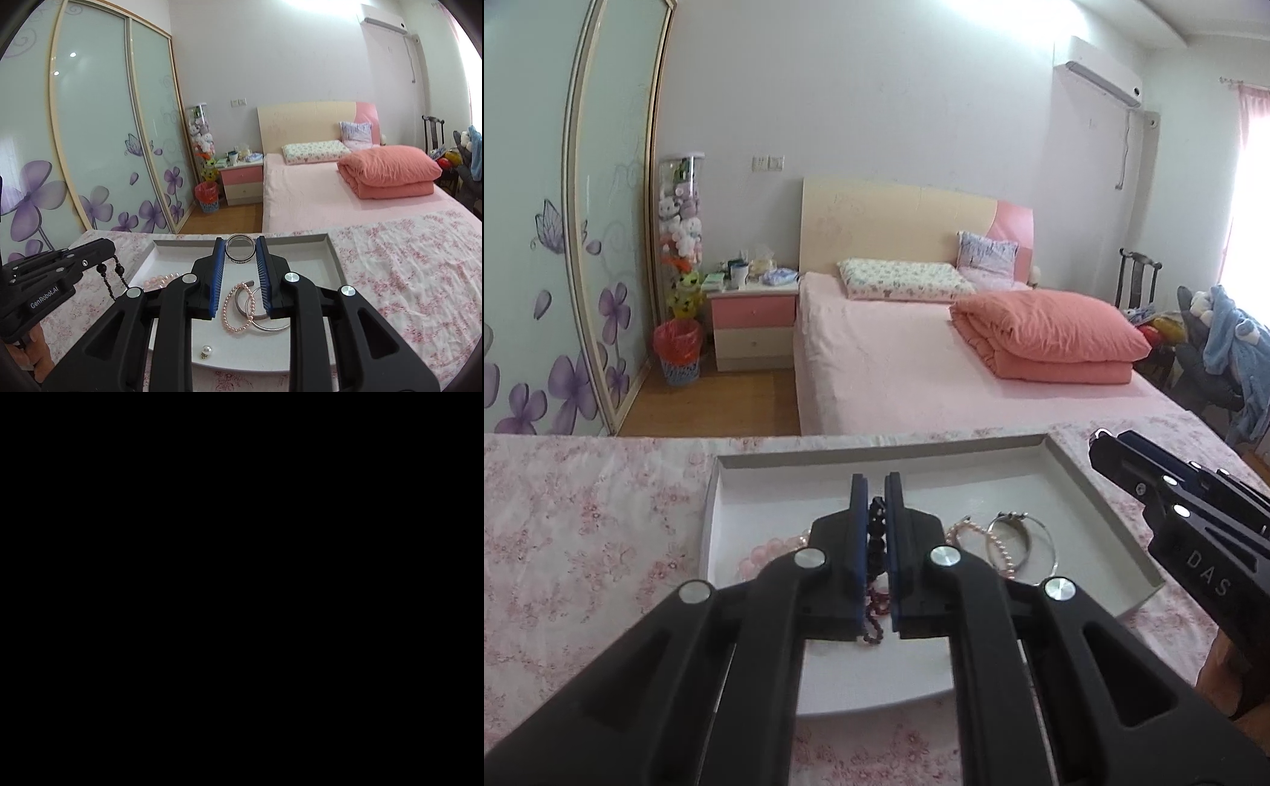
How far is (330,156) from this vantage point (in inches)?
61.16

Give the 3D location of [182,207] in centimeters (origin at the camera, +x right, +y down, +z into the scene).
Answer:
(-62.9, 13.3, 193.2)

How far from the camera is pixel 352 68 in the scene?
153.7cm

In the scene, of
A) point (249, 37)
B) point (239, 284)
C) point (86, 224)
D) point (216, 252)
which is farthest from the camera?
point (249, 37)

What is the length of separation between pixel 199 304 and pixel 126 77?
1694 mm

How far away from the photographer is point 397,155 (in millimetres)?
834

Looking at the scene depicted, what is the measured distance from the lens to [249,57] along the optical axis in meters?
1.696

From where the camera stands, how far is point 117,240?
0.414 meters

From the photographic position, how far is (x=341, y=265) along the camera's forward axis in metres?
0.209

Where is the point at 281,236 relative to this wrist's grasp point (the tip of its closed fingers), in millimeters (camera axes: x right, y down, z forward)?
(66, 30, 169)

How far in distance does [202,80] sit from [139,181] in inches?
55.62

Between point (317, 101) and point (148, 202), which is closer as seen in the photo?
point (148, 202)

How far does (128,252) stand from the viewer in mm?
362

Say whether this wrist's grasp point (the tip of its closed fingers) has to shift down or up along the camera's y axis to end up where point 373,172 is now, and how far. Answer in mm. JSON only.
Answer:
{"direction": "up", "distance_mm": 165}

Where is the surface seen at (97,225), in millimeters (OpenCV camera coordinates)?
(-865, 178, 866)

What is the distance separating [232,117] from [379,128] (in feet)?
5.918

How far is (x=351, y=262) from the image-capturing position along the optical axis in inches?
9.69

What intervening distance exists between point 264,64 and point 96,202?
2.081 m

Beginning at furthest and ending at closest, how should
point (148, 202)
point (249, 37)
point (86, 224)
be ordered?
point (249, 37) > point (148, 202) > point (86, 224)

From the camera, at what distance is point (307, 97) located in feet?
5.946

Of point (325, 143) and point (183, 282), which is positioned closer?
point (183, 282)

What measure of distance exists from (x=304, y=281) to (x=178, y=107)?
2317 millimetres

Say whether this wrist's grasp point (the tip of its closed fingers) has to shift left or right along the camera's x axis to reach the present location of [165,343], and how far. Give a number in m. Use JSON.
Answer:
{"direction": "left", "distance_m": 0.025}

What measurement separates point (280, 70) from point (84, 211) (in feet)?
7.278

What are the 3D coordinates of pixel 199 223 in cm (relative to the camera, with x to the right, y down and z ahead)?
(-42.1, 28.6, 187.7)

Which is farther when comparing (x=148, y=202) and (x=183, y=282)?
(x=148, y=202)

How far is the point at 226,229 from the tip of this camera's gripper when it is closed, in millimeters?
1602
